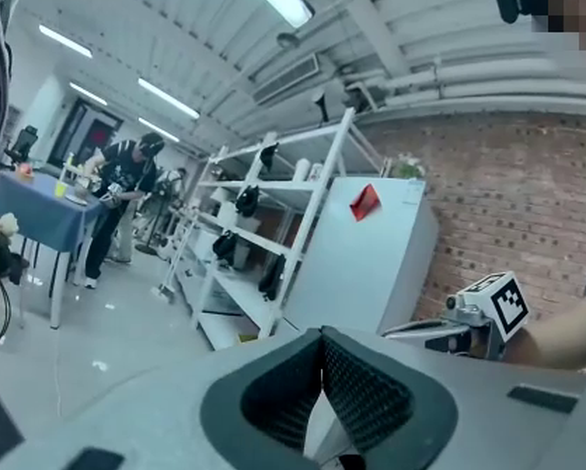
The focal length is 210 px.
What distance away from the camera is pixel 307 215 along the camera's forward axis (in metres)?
1.184

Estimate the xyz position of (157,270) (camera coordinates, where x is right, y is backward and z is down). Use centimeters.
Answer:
(-195.2, -281.8, 51.8)

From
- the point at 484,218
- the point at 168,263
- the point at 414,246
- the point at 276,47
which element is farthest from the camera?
the point at 168,263

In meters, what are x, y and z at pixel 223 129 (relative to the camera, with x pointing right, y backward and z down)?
(-1.590, -4.368, -2.339)

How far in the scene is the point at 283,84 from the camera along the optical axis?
1991 mm

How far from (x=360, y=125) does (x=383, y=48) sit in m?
0.874

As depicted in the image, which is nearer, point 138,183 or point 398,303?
point 398,303

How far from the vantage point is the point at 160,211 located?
3.514m

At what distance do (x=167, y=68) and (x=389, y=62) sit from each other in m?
3.443

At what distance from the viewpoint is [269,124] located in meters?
3.526

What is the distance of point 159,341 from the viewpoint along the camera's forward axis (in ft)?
4.677

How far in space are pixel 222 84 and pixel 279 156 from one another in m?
1.918

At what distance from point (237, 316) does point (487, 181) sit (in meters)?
2.412

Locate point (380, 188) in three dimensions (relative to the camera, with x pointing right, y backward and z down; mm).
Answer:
(418, -947, -221)

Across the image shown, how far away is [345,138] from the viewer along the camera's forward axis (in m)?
1.308

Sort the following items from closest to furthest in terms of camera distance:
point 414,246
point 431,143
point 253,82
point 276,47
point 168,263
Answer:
point 414,246 → point 431,143 → point 276,47 → point 253,82 → point 168,263

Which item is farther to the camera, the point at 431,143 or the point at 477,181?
the point at 431,143

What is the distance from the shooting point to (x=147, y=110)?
4.534m

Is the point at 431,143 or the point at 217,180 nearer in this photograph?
the point at 431,143

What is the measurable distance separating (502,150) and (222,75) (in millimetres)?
3145

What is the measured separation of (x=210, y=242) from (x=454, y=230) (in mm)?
1981

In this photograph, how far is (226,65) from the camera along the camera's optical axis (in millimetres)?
2292

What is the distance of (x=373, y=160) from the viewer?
1483 mm
